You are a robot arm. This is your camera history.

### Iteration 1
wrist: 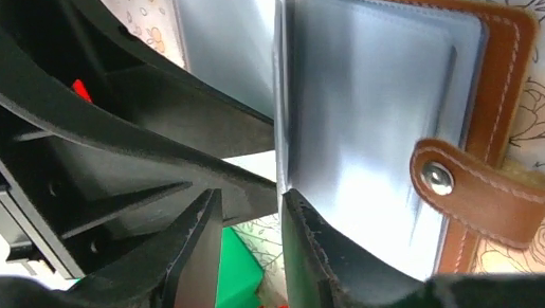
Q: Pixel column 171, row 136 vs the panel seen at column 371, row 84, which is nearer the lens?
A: The panel seen at column 371, row 84.
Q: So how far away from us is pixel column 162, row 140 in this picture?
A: Roughly 155 mm.

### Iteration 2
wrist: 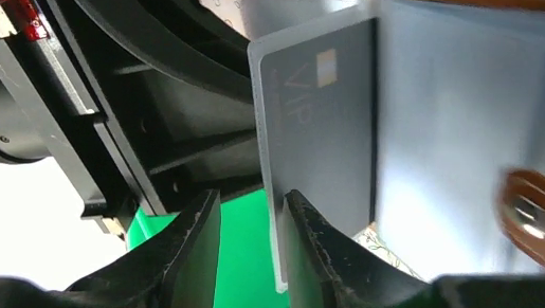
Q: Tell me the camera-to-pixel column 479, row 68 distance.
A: Roughly 128 mm.
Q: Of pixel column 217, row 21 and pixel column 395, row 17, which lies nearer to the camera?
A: Pixel column 395, row 17.
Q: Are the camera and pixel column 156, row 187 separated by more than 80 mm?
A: Yes.
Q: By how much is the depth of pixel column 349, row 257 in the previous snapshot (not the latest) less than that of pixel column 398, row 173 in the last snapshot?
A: 83 mm.
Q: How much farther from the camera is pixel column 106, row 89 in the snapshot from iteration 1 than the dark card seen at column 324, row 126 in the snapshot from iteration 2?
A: 36 mm.
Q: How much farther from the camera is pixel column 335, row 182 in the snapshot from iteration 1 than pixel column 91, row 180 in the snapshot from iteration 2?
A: 26 mm.
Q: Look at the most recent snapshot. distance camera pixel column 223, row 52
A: Roughly 164 mm.
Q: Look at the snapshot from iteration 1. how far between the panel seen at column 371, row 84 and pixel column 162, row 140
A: Roughly 74 mm.
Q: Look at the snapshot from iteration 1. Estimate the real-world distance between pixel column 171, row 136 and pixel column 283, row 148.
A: Roughly 52 mm.
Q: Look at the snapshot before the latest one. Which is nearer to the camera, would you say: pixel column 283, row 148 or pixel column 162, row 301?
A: Pixel column 162, row 301.
